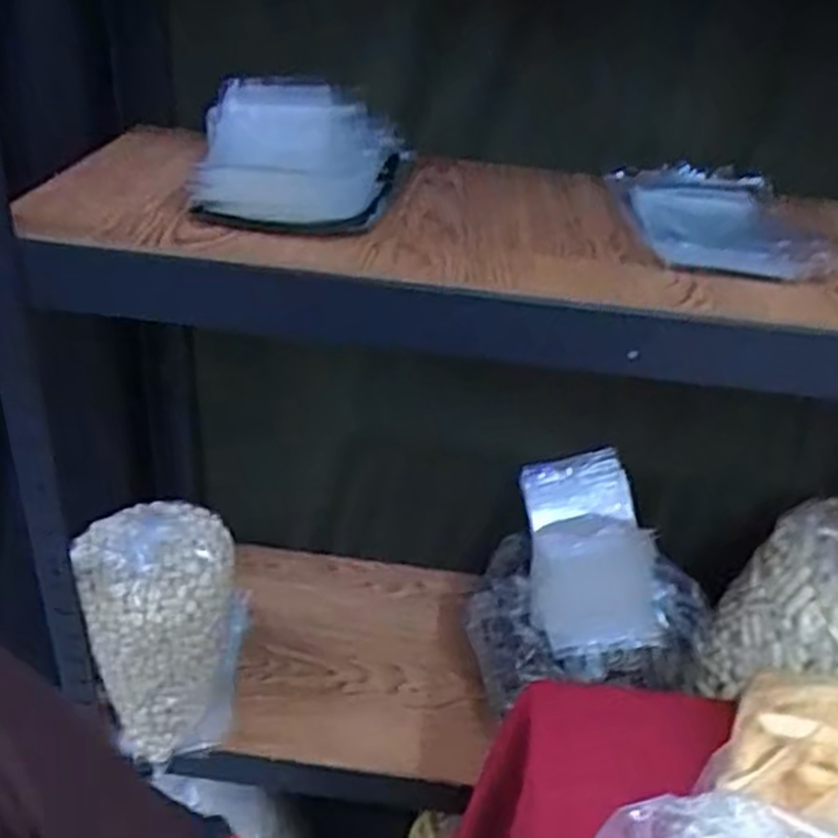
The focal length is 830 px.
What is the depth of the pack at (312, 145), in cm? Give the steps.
Opposite edges: (201, 158), (410, 158)
True size ~ 16.5 cm
Size in pixels = 410 - 201 = 209 px
Distance from the camera = focal length * true size / size in pixels = 830 * 16.5 / 209 = 65.5 cm
